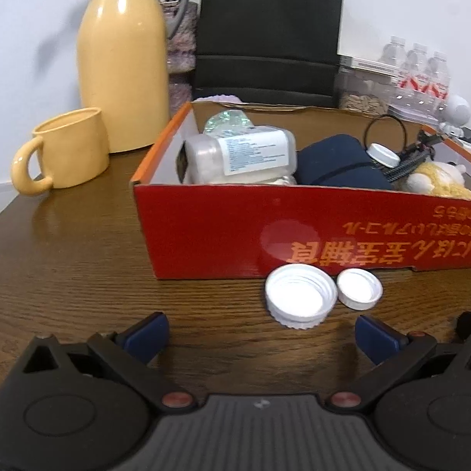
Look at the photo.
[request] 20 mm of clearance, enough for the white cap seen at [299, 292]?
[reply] Nope
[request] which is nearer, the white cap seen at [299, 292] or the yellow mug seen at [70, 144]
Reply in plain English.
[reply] From the camera's viewpoint, the closer of the white cap seen at [299, 292] and the yellow mug seen at [70, 144] is the white cap.
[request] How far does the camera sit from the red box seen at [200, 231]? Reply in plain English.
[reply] The depth of the red box seen at [200, 231] is 154 mm.
